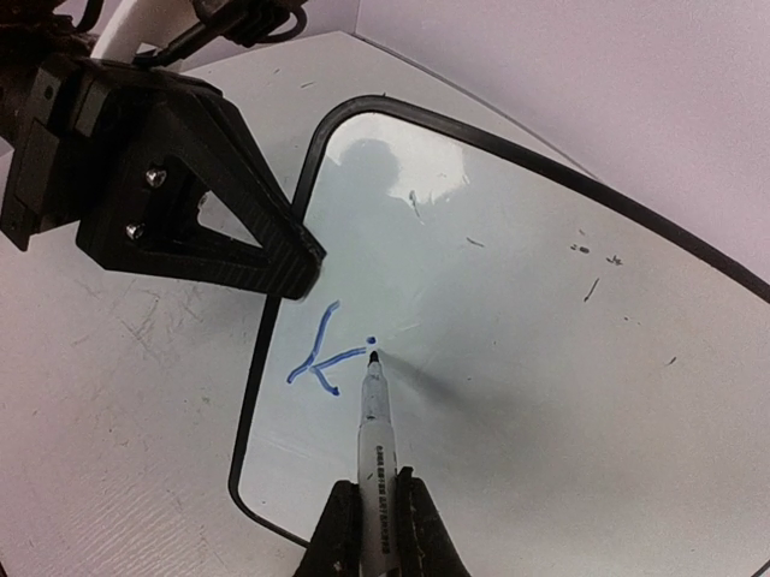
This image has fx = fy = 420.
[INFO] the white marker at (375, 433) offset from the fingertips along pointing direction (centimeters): 1.3
